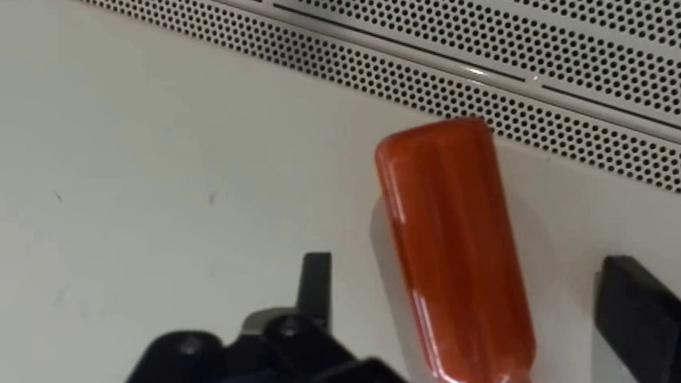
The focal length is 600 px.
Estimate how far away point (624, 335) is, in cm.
15.3
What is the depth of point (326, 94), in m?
0.165
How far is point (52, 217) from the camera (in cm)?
19.0
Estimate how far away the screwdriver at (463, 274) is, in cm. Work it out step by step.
Physical size ≈ 2.8 cm
Edges: (405, 287), (518, 263)
Apparent size = sqrt((518 - 405)^2 + (287 - 263)^2) = 116 px
Distance from the camera = focal length * physical size / apparent size = 600 * 2.8 / 116 = 14.5 cm
